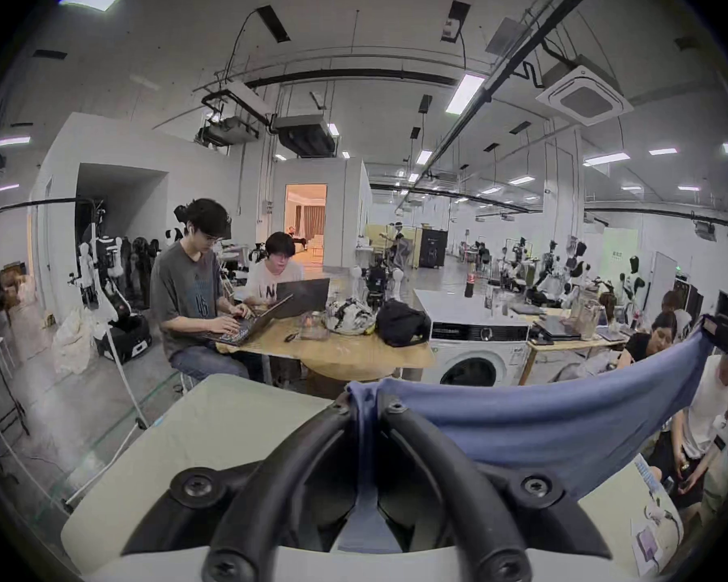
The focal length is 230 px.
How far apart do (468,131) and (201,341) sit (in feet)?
28.460

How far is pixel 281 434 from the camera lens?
2.178 feet

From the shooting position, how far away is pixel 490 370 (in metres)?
1.134

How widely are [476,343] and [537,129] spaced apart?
7.750 metres

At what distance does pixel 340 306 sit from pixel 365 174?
6.212 m

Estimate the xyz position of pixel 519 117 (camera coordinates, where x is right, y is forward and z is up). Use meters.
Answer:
(4.470, 4.358, 4.971)

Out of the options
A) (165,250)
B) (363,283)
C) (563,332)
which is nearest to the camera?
(165,250)

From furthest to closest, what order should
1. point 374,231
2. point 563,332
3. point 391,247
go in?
point 374,231 → point 391,247 → point 563,332

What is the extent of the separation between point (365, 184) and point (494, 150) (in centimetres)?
532.9

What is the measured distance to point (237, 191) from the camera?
4.774 meters

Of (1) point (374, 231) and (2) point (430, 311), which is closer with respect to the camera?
(2) point (430, 311)

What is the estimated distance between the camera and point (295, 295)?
47.37 inches

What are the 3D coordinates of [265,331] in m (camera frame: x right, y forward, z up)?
(-0.482, 1.060, -0.198)

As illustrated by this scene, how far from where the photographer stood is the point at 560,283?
352.0 cm

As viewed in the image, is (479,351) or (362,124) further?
(362,124)

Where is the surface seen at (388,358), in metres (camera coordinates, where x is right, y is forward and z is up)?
(0.104, 0.942, -0.286)

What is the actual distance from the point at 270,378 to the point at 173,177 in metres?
4.451

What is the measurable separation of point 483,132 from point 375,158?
12.813ft

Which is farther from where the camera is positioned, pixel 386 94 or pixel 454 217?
pixel 454 217

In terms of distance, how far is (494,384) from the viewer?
1.152 metres

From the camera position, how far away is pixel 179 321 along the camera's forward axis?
2.872 ft

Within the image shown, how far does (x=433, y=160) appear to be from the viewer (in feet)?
20.089

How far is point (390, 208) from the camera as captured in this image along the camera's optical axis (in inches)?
304.25
